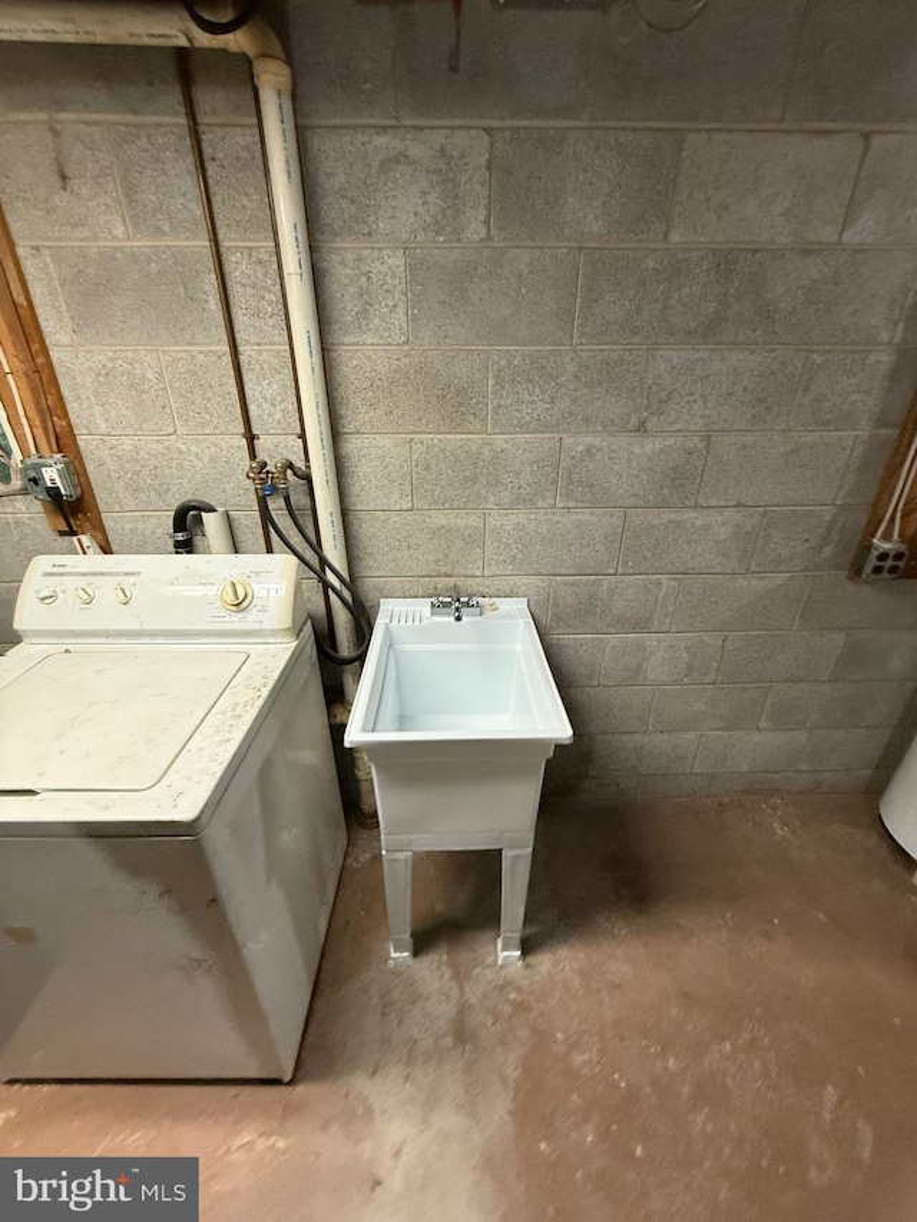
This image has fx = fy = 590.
Operator: How far away does the vertical pipe on wall at <304, 325> sit from the point where this was shot? (in m)
Robot: 1.33 metres
Operator: Give me the range from the camera to the washer supply hose at <318, 572>. (in m)
Robot: 1.62 metres
Operator: Say the depth of the washer control panel. (in m)
Robot: 1.41 metres
Operator: Find the real distance, not the image one, between the vertical pipe on wall at <304, 325> and the spot at <850, 115>. (in m)
Robot: 1.26 metres
Operator: Could you estimate how far the white sink leg at <513, 903> is from the camera? (in m)
Robot: 1.45 metres
Operator: does the cinder block at <764, 186> sit further than 0.8 metres away from the lens
Reply YES or NO.
Robot: YES
